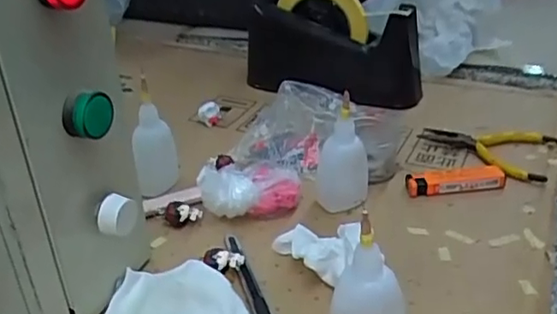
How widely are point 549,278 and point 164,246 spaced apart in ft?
0.94

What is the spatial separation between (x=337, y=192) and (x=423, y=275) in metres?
0.12

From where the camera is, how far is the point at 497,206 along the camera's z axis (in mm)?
492

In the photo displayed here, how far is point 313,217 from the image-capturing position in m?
0.50

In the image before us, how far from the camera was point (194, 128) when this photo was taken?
2.202 feet

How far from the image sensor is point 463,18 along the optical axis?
756 millimetres

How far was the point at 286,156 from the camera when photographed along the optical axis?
1.839 ft

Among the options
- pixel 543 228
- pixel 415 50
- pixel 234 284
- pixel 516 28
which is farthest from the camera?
pixel 516 28

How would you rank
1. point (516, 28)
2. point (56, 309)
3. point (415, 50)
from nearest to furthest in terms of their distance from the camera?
point (56, 309), point (415, 50), point (516, 28)

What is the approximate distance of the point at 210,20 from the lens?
0.99 m

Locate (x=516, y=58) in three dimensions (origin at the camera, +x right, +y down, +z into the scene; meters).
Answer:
(0.308, -0.127, 0.779)

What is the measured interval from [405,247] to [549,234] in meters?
0.11

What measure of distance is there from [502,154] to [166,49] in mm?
533

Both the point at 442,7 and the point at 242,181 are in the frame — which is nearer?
the point at 242,181

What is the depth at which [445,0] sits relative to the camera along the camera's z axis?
2.448 ft

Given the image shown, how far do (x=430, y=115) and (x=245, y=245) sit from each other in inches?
10.87

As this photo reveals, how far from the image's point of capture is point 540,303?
40.0 cm

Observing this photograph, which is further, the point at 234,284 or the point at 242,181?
the point at 242,181

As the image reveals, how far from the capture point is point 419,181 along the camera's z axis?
50.3cm

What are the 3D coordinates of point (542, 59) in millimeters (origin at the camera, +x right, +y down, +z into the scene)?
(353, -131, 806)

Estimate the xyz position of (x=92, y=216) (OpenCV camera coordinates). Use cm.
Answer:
(-12.1, 3.8, 38.5)

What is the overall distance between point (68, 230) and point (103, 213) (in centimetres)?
2.5

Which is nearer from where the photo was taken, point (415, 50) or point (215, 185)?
point (215, 185)
